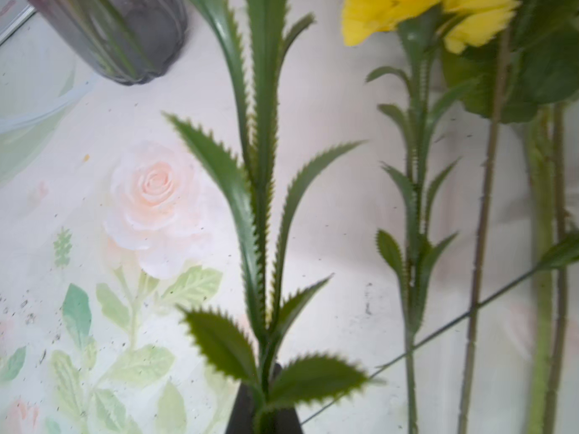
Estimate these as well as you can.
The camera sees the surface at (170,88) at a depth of 0.252 metres.
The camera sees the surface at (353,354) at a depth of 0.191 metres.
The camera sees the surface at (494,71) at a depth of 0.163 metres.
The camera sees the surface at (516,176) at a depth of 0.190 metres.
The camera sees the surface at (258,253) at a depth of 0.071 metres.
